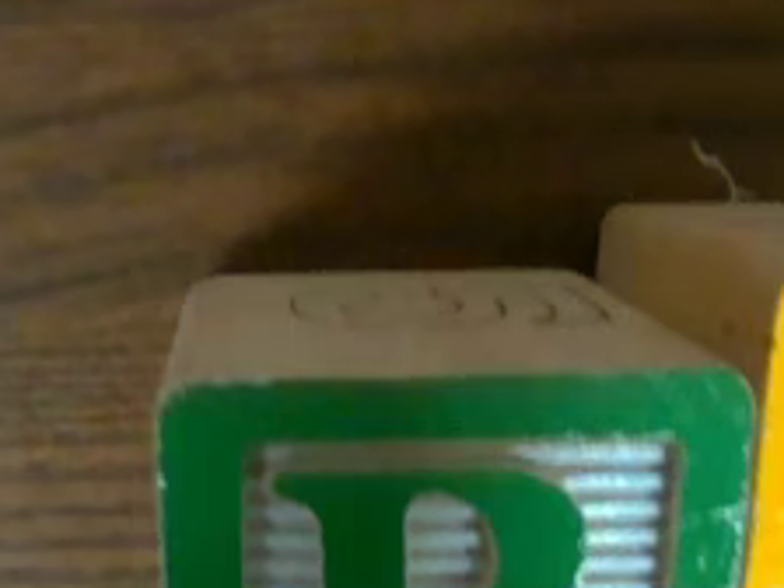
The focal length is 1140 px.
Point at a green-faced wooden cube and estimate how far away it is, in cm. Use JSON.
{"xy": [460, 446], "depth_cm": 5.7}
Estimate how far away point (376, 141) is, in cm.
8.2
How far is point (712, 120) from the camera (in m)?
0.08
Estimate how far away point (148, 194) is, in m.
0.08
